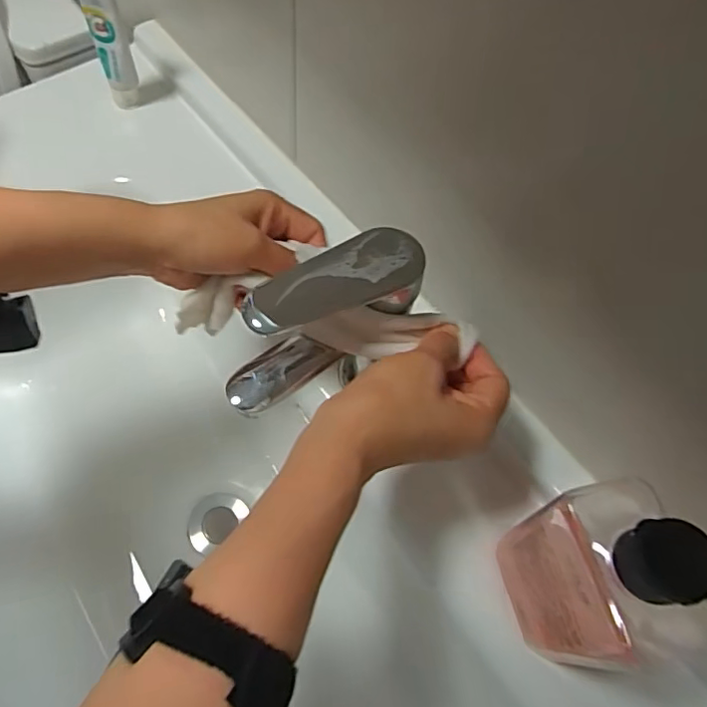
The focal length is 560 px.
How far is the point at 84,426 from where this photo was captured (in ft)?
1.794

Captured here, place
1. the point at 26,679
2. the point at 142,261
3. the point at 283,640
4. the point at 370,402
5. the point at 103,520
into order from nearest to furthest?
the point at 283,640 < the point at 370,402 < the point at 142,261 < the point at 26,679 < the point at 103,520

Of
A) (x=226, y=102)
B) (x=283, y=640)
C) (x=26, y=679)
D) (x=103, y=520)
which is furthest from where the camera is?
(x=226, y=102)

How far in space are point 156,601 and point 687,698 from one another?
1.042 ft

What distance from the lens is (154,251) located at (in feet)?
1.007

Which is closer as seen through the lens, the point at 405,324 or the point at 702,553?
the point at 702,553

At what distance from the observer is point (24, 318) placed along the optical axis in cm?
31.9

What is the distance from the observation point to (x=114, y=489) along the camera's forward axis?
527 mm

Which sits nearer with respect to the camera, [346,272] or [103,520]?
[346,272]

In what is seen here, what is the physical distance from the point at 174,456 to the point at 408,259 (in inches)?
14.24

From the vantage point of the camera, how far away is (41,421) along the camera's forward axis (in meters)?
0.532

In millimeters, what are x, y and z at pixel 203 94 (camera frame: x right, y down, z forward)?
(-163, -281, 575)

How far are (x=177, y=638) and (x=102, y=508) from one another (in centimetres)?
33.8

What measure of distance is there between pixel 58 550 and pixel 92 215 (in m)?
0.334

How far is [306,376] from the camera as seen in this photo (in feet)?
1.100

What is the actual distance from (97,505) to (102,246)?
0.317 metres

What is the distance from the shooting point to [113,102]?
0.584m

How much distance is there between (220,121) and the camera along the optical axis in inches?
22.44

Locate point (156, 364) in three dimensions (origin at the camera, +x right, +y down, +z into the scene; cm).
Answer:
(-21.3, 1.1, 57.8)

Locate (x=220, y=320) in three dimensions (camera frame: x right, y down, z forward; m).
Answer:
(-0.089, -0.023, 0.359)

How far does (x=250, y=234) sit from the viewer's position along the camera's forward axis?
1.050 feet

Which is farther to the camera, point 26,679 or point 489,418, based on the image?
point 26,679

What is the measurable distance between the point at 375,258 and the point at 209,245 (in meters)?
0.095
